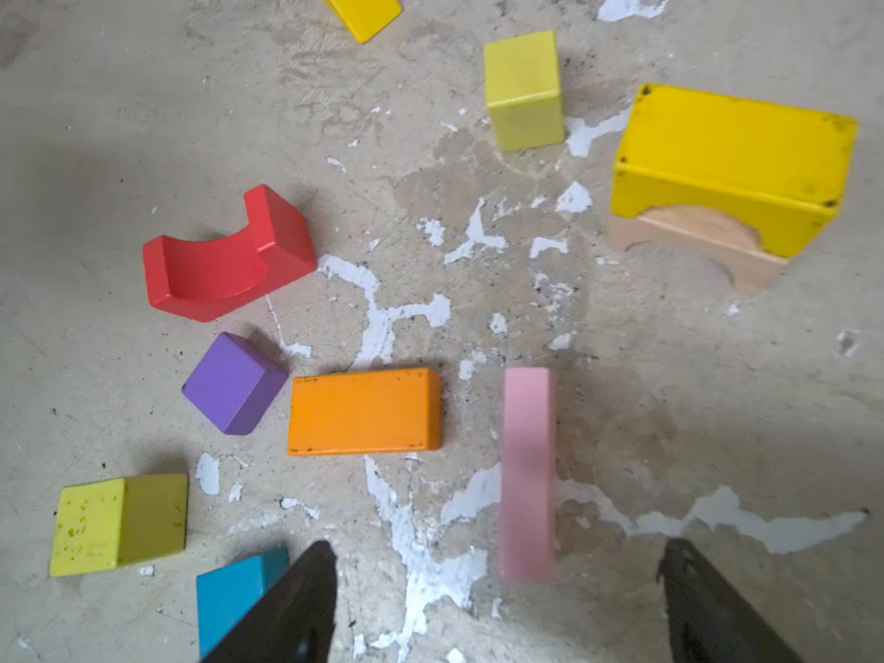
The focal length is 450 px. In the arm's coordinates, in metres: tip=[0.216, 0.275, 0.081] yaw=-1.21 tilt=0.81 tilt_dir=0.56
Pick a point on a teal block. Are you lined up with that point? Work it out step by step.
Teal block: pixel (236, 596)
Spot straight below the gripper: (524, 536)
Error right in the picture: about -0.109 m
Error up in the picture: about -0.022 m
Picture right, in the arm's axes = (cos(yaw), sin(yaw)) = (cos(-1.21), sin(-1.21)) = (0.353, -0.936)
Picture up, in the arm's axes = (-sin(yaw), cos(yaw)) = (0.936, 0.353)
Move = error right * picture right + error up * picture up = -0.109 * (0.353, -0.936) + (-0.022) * (0.936, 0.353) = (-0.059, 0.094) m
Target = tip + move = (0.216, 0.275) + (-0.059, 0.094) = (0.157, 0.369) m
Distance to move = sqrt((-0.059)^2 + 0.094^2) = 0.111 m
Lined up (within 0.02 m)? 0.111 >= 0.02, so no
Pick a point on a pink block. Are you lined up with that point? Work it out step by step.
Pink block: pixel (528, 468)
Spot straight below the gripper: (524, 536)
Error right in the picture: about 0.002 m
Error up in the picture: about 0.019 m
Picture right, in the arm's axes = (cos(yaw), sin(yaw)) = (cos(-1.21), sin(-1.21)) = (0.353, -0.936)
Picture up, in the arm's axes = (-sin(yaw), cos(yaw)) = (0.936, 0.353)
Move = error right * picture right + error up * picture up = 0.002 * (0.353, -0.936) + 0.019 * (0.936, 0.353) = (0.018, 0.005) m
Target = tip + move = (0.216, 0.275) + (0.018, 0.005) = (0.234, 0.280) m
Distance to move = sqrt(0.018^2 + 0.005^2) = 0.019 m
Lined up (within 0.02 m)? 0.019 < 0.02, so yes
